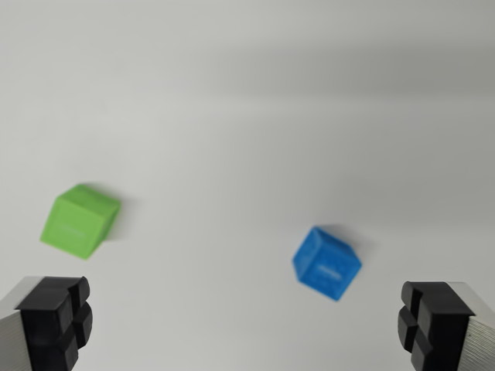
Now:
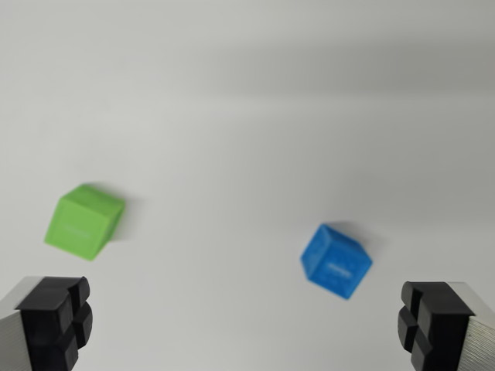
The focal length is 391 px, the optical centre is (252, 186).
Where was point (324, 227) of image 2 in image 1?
[316, 230]
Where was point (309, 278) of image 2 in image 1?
[300, 280]
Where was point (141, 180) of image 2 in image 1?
[136, 181]
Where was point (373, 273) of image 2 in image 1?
[363, 276]
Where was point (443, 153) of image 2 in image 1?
[432, 159]
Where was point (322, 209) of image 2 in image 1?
[313, 212]
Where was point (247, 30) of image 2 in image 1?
[243, 36]
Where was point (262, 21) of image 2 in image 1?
[257, 27]
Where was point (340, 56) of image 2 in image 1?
[333, 63]
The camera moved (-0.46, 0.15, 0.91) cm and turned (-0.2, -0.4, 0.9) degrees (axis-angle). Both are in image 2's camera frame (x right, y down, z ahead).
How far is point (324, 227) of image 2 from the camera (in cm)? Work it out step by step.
Match in image 1: (316, 230)
Lens distortion: small
Corrected for the turn = (316, 230) rotated by (0.2, 0.4, -0.9) degrees = (319, 228)
Disparity in x = 319 - 324 = -5 px, too small to triangulate
Estimated depth: about 45.8 cm
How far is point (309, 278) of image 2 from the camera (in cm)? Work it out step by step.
Match in image 1: (300, 280)
Lens distortion: small
Corrected for the turn = (300, 280) rotated by (0.2, 0.4, -0.9) degrees = (304, 278)
Disparity in x = 304 - 309 = -5 px, too small to triangulate
Estimated depth: about 42.8 cm
